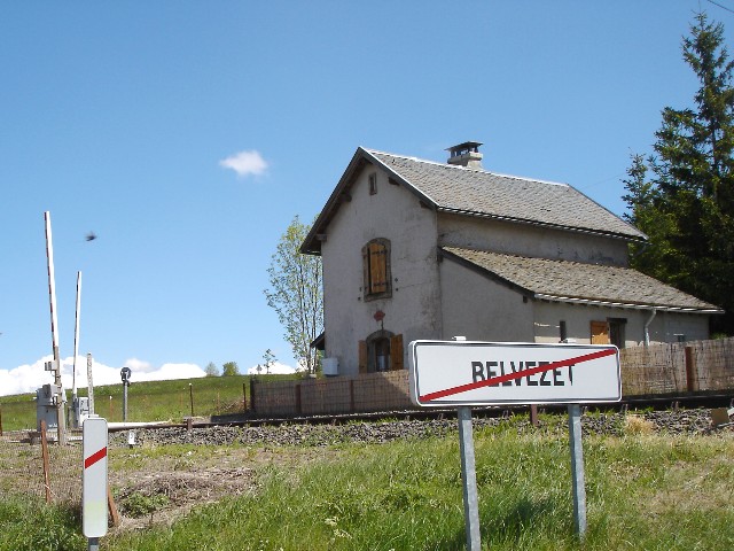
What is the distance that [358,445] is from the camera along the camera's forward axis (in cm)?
1558

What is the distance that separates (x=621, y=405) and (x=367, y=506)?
11.1 metres

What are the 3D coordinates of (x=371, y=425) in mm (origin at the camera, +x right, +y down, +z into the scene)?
(83, 3081, 20156)

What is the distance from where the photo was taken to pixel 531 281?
2880cm

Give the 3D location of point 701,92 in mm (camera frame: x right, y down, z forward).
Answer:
(15770, -8629, 46188)

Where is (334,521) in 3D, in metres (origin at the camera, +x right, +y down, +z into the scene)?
(-0.29, 2.15, 8.57)

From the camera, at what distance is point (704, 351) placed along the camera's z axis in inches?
958

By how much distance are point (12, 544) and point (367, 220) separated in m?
24.3

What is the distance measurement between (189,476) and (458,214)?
21.0 m

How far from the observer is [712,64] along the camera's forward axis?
46625 mm

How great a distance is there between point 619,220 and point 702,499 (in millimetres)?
30581

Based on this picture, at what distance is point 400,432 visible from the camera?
18.2 metres

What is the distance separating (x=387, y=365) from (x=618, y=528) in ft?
84.4

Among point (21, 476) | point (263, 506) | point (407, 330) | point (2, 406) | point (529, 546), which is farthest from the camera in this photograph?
point (2, 406)

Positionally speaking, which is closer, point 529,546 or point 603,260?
point 529,546

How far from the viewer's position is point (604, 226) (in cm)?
3625

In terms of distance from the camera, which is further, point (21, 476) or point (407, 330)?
point (407, 330)

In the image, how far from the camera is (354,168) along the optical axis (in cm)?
3388

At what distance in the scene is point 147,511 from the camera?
10586 mm

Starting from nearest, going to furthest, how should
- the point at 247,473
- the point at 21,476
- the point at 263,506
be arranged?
1. the point at 263,506
2. the point at 247,473
3. the point at 21,476

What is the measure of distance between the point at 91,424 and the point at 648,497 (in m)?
4.92

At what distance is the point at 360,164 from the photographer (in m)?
33.8
